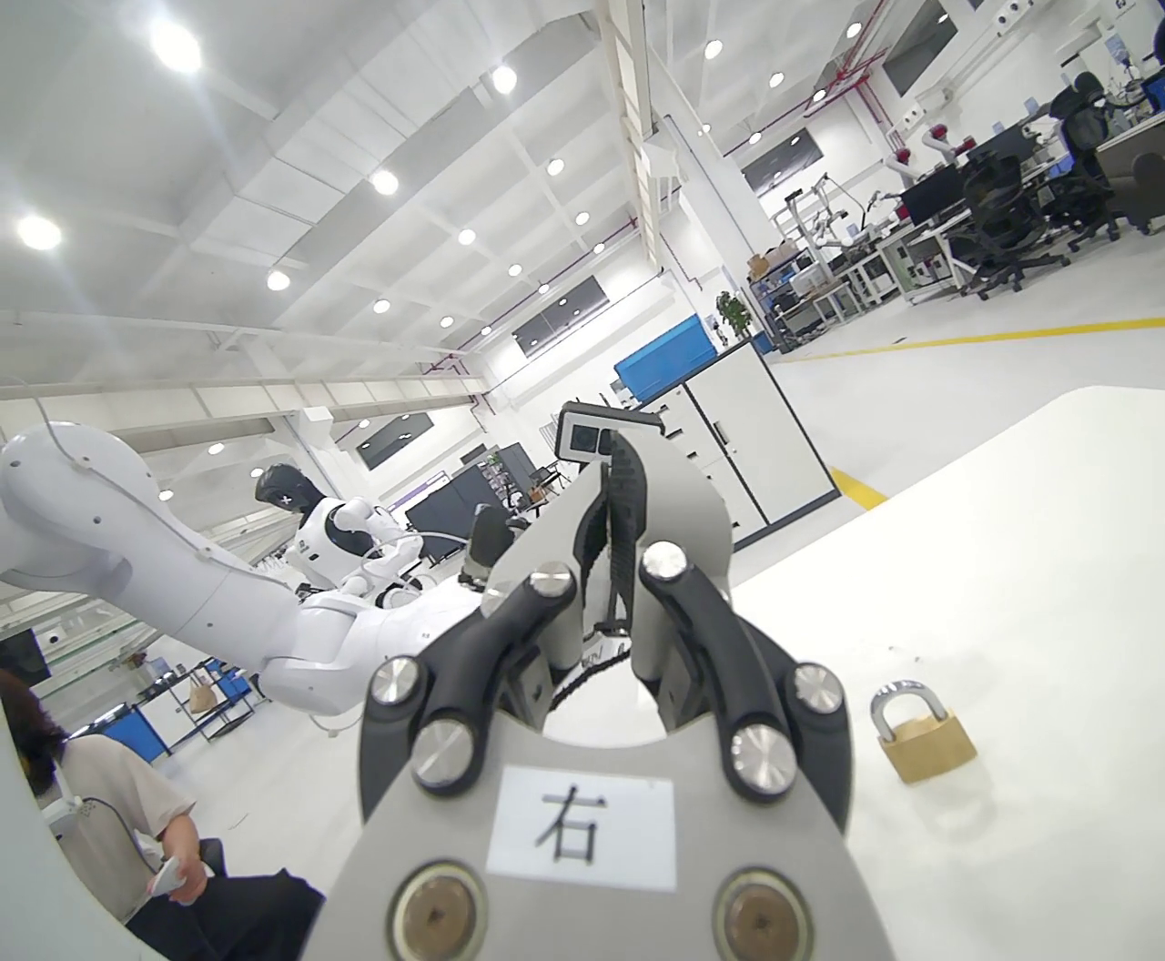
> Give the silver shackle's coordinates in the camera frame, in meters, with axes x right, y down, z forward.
(0.185, 0.140, 0.253)
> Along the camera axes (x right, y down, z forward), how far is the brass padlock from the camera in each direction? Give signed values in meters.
(0.184, 0.158, 0.223)
